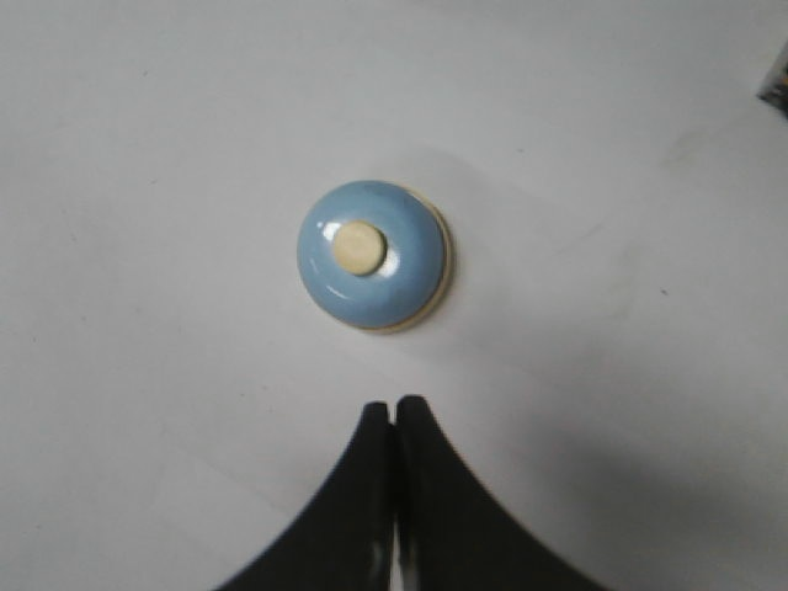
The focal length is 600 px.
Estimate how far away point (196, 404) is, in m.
0.275
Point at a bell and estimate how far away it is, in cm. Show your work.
Position in the image: (372, 257)
Endpoints: (297, 256), (451, 256)
Size in pixels = 451 - 297 = 154 px
Physical size ≈ 6.5 cm
Distance from the camera = focal length × physical size / size in pixels = 600 × 6.5 / 154 = 25.3 cm
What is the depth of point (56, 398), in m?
0.284
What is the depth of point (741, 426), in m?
0.243
